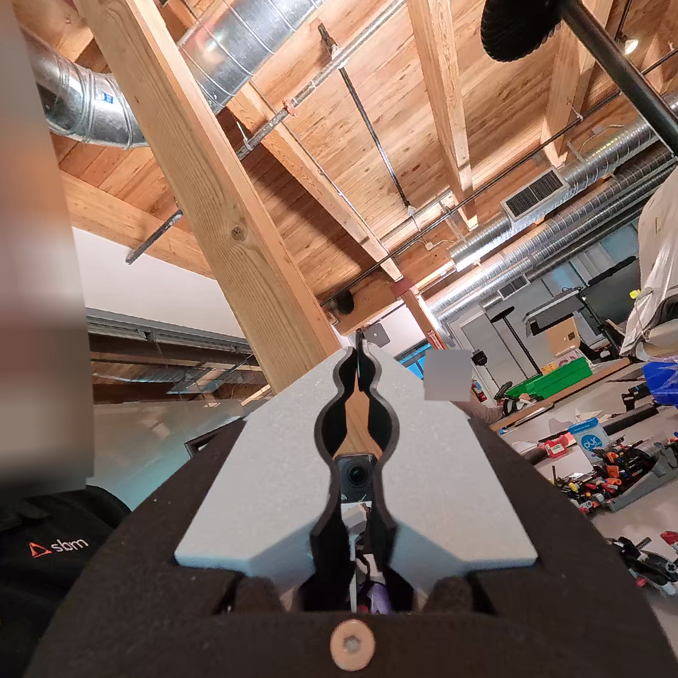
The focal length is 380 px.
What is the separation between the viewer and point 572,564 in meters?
0.06

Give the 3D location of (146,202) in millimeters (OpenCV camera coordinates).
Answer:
(-1441, -989, 3097)

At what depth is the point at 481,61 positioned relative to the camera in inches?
138.87

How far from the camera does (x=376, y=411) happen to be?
10.2 centimetres

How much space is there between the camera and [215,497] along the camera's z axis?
72mm

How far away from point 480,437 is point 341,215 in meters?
3.88

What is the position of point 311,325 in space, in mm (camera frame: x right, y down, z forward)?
(-67, -25, 973)

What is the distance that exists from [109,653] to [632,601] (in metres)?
0.08

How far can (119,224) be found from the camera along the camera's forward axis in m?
2.80

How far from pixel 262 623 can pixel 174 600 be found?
0.053 ft

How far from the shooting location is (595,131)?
16.523 feet

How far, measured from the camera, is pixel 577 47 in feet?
11.52

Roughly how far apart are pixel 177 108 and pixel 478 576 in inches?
55.63

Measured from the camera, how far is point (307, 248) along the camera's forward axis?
471.5cm

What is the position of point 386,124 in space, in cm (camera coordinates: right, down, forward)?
(44.0, -186.1, 362.3)

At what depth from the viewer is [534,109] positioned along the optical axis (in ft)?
14.62
